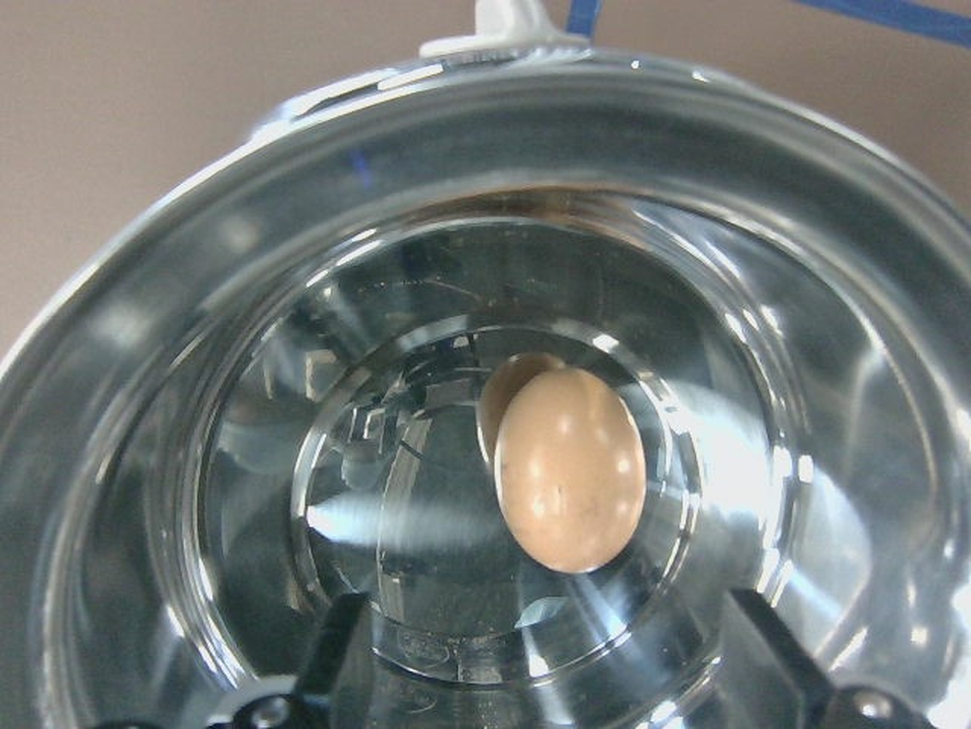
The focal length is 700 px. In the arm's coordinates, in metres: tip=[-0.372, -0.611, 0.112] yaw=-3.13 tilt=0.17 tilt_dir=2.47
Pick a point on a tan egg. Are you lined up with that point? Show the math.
Tan egg: at (571, 470)
Where the gripper would land: (514, 540)
Error right in the picture: about 0.015 m
Error up in the picture: about 0.021 m
Picture right, in the arm's axes = (cos(yaw), sin(yaw)) = (cos(-3.13), sin(-3.13)) = (-1.000, -0.012)
Picture up, in the arm's axes = (-sin(yaw), cos(yaw)) = (0.012, -1.000)
Move = error right * picture right + error up * picture up = 0.015 * (-1.000, -0.012) + 0.021 * (0.012, -1.000) = (-0.015, -0.021) m
Goal = tip + move = (-0.372, -0.611) + (-0.015, -0.021) = (-0.387, -0.632) m
Length of the move = sqrt((-0.015)^2 + (-0.021)^2) = 0.026 m
Lined up (within 0.02 m)? 0.026 >= 0.02, so no
